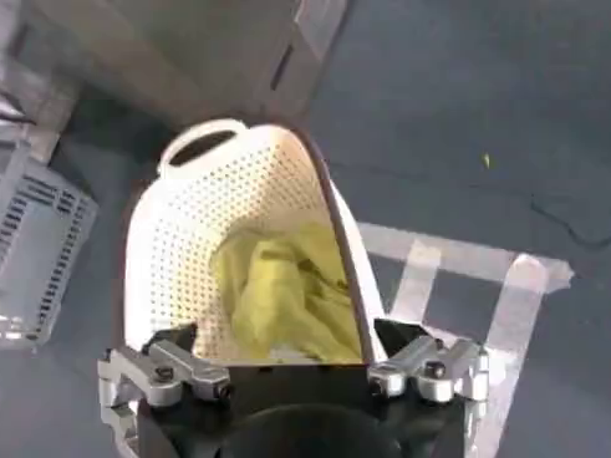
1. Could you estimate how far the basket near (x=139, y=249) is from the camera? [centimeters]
45.9 centimeters
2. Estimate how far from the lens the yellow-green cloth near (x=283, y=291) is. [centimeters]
45.4 centimeters
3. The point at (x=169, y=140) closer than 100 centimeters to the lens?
yes
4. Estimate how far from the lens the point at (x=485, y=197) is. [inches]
19.0 inches
